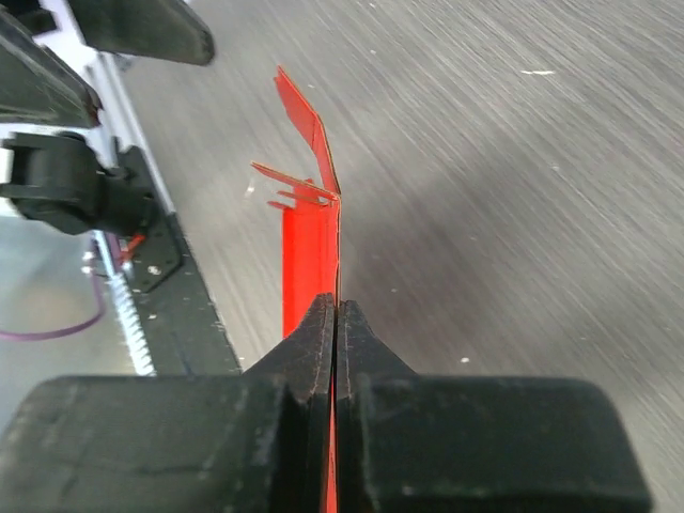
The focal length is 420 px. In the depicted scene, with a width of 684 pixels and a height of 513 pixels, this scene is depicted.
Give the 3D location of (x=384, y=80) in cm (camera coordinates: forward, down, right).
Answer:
(40.1, -16.9, 3.9)

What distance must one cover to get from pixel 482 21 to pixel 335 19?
159 mm

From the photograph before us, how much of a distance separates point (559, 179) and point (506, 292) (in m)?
0.095

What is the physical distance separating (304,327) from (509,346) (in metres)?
0.243

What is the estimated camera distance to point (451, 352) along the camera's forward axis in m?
0.327

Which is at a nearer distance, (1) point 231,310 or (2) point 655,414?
(2) point 655,414

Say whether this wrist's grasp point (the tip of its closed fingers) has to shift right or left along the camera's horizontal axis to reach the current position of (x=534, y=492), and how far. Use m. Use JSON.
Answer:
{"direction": "right", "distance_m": 0.016}

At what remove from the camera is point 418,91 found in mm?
382

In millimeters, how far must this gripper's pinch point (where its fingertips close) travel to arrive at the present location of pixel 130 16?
156

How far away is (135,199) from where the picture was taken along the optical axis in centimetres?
48.1

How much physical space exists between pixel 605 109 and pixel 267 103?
0.325 m

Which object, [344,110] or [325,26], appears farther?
[325,26]

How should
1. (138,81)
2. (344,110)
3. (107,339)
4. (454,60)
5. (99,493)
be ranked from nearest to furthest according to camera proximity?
(99,493) < (454,60) < (344,110) < (107,339) < (138,81)

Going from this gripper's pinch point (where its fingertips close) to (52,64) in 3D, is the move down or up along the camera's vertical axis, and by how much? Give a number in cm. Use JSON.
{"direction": "up", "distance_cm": 8.0}

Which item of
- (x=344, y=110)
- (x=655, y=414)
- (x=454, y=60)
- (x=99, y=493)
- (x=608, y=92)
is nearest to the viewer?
(x=99, y=493)

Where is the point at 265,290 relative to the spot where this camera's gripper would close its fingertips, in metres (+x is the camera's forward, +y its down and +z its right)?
(0.267, 0.016, -0.075)

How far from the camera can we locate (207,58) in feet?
0.601

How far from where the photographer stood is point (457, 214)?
34.5cm

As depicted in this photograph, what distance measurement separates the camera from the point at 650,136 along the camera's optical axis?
293 mm

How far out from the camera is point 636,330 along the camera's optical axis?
0.907 feet

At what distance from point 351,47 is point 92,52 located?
454mm

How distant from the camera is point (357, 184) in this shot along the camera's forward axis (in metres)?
0.393

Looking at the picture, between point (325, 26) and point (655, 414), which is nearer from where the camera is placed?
point (655, 414)

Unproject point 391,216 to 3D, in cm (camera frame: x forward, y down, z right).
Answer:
(37.1, -3.5, 4.2)

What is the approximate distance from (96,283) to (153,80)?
0.925 feet

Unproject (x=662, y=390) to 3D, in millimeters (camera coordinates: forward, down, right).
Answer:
(265, 86, 204)

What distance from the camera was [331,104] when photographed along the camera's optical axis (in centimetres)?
42.3
